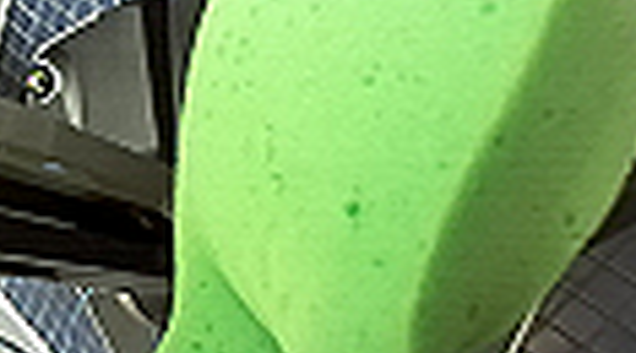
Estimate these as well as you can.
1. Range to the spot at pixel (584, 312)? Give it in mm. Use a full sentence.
The camera sees the spot at pixel (584, 312) at a depth of 662 millimetres.
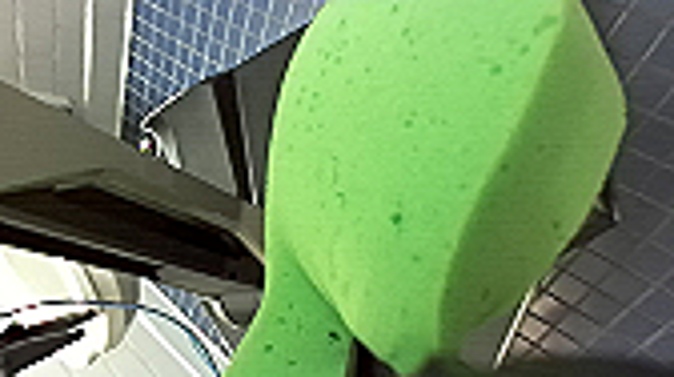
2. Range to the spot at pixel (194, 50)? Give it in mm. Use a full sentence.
The camera sees the spot at pixel (194, 50) at a depth of 917 millimetres.
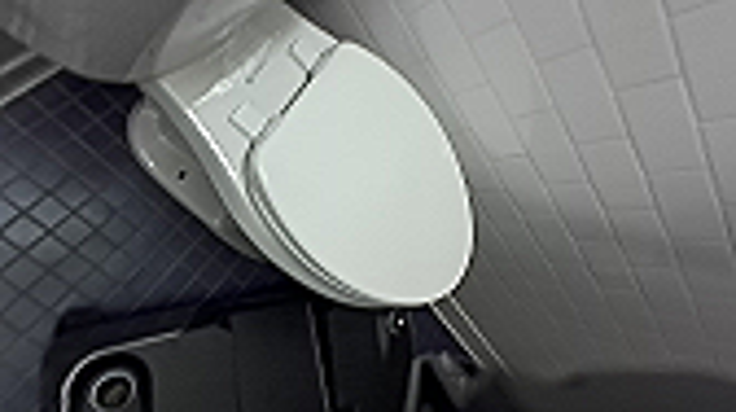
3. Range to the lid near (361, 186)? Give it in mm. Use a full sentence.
The camera sees the lid near (361, 186) at a depth of 604 millimetres.
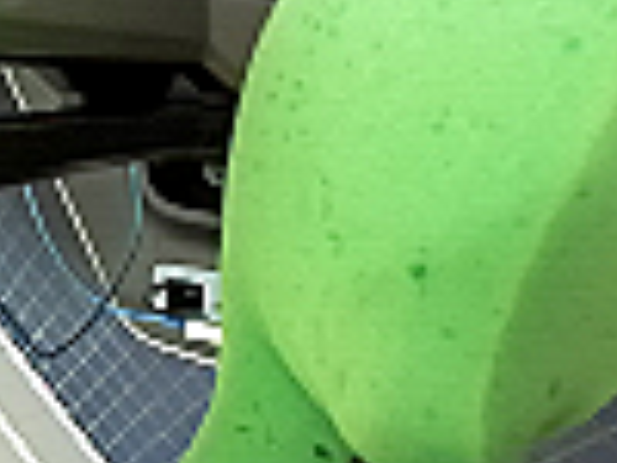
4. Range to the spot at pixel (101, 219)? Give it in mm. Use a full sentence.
The camera sees the spot at pixel (101, 219) at a depth of 525 millimetres.
